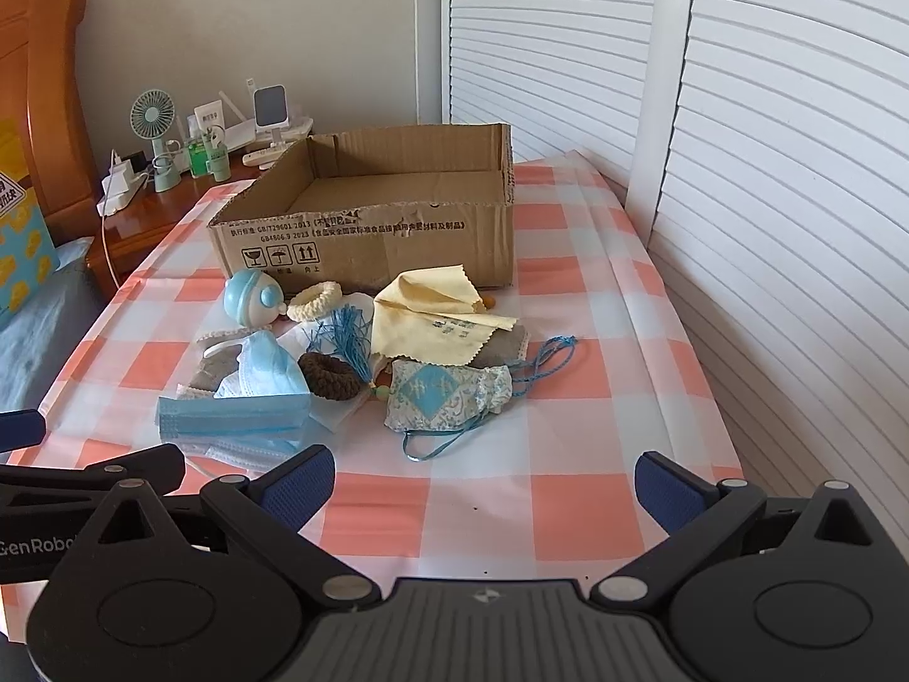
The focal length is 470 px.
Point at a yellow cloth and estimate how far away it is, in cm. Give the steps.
Location: (430, 317)
Edge pixels: (440, 364), (449, 267)
Span in pixels = sqrt((449 - 440)^2 + (364 - 267)^2) = 97 px
Physical span: about 6.3 cm
Distance = focal length * physical span / span in pixels = 470 * 6.3 / 97 = 30.5 cm
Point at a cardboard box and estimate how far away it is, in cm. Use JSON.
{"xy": [350, 229], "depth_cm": 33.0}
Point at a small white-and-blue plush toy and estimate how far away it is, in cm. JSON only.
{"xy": [252, 297], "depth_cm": 31.9}
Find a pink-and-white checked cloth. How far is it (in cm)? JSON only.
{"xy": [532, 495], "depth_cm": 23.8}
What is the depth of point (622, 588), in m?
0.06
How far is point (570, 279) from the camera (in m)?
0.38
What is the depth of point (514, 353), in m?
0.31
